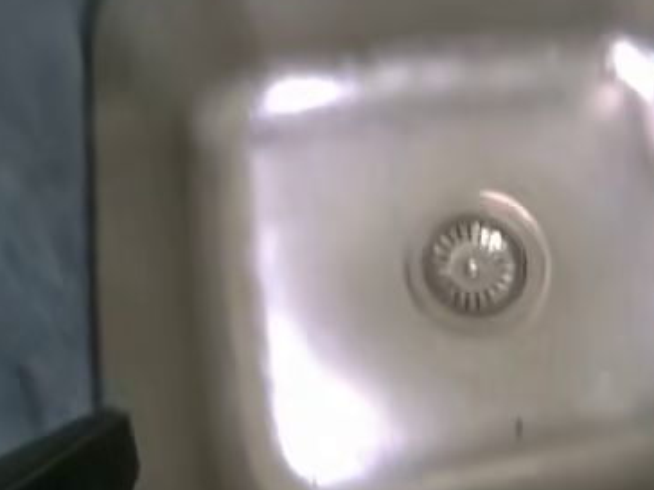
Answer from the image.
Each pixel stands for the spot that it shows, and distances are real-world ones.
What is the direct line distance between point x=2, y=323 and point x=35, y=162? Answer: ~7.4 cm
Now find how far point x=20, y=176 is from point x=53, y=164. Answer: ~1.5 cm
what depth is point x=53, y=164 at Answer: ~29.2 cm
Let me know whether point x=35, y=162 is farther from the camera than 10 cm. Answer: yep
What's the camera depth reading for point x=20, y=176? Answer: ~29.1 cm
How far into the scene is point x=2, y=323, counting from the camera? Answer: ~27.6 cm
